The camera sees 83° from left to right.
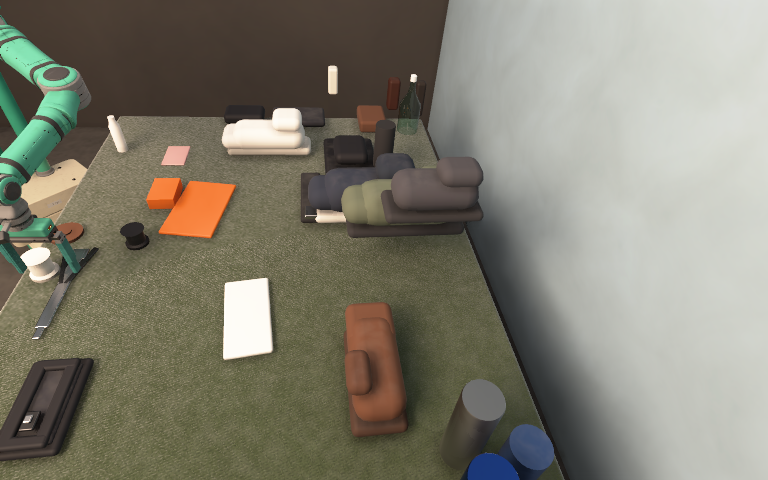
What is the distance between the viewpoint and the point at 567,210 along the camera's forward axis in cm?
166.8

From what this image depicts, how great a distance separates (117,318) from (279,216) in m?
0.605

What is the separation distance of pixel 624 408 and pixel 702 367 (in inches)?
14.30

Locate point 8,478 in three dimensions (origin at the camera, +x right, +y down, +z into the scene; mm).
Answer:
(-795, 505, 919)

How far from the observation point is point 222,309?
1275 millimetres

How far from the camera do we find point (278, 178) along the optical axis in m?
1.760

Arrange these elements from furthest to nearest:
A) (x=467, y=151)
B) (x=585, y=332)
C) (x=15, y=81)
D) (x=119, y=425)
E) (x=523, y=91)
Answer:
(x=15, y=81)
(x=467, y=151)
(x=523, y=91)
(x=585, y=332)
(x=119, y=425)

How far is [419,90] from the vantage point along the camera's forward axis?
7.004 feet

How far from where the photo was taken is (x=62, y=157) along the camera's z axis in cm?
296.1

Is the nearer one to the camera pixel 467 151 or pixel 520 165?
pixel 520 165

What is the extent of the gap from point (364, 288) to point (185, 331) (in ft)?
1.736

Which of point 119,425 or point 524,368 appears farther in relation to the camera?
point 524,368

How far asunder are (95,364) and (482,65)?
226.4cm

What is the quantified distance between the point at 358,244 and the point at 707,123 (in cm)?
103.8

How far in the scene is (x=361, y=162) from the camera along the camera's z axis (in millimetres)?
1793

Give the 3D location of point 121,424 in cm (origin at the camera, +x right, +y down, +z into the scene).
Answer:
(-61.5, 43.2, 101.8)

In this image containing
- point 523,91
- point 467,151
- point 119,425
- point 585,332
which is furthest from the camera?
point 467,151

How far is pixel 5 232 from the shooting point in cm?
102.5

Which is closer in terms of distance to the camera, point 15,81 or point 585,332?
point 585,332

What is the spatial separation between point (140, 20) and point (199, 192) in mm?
1929

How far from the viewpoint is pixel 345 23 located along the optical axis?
299.6cm

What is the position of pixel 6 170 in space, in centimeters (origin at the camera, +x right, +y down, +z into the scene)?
(-89.3, -16.4, 102.7)

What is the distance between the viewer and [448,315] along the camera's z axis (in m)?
1.328
